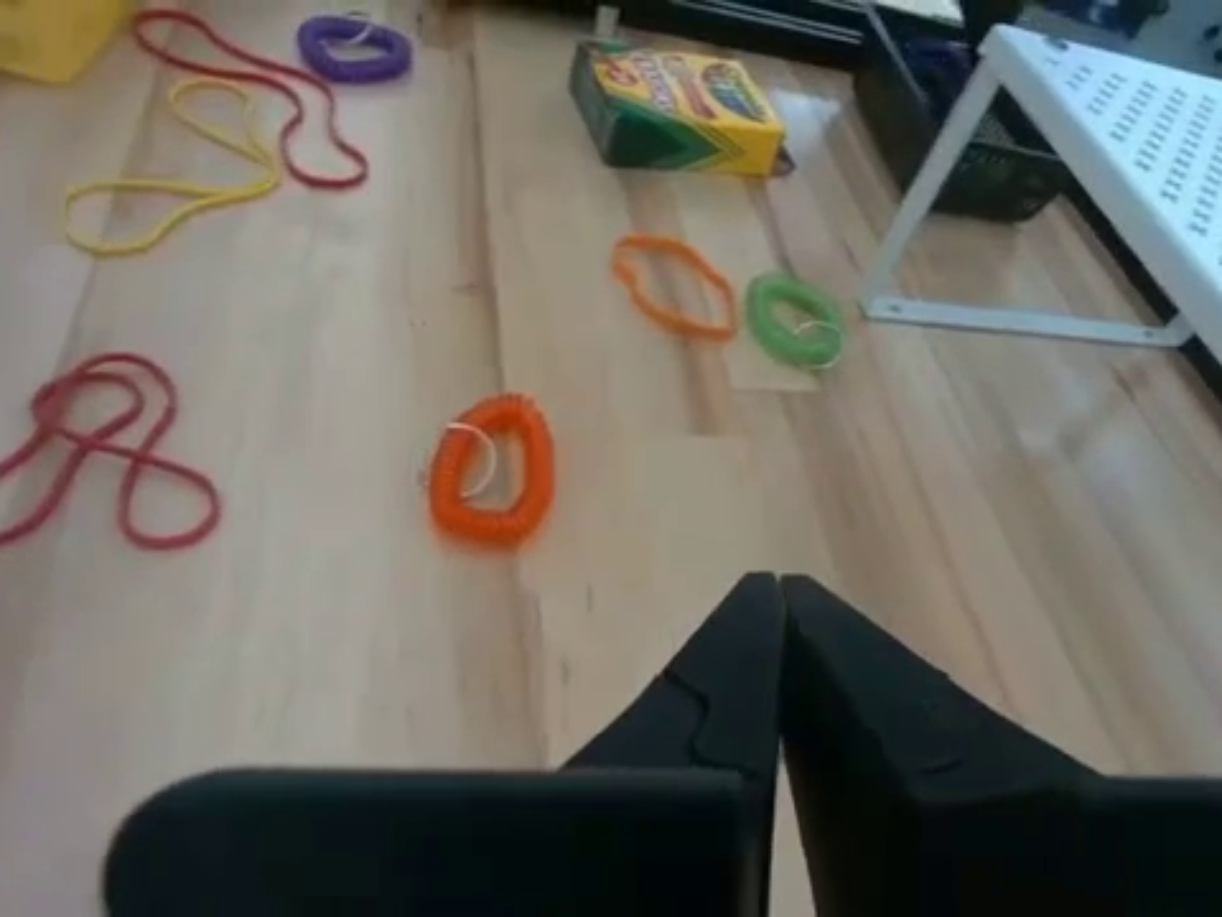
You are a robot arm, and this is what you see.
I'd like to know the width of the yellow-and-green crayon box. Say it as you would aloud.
Four inches.
